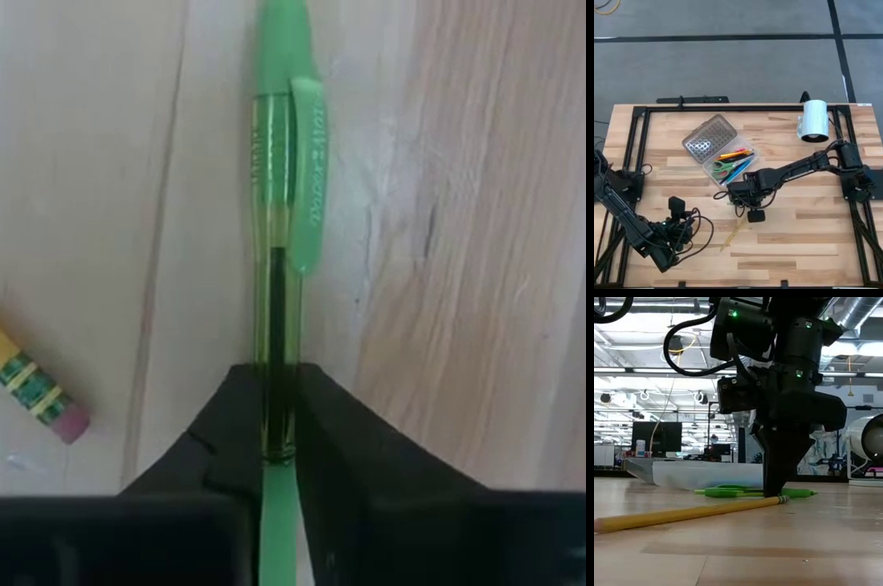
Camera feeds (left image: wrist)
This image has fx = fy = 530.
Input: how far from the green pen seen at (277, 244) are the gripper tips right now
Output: ~30 mm.
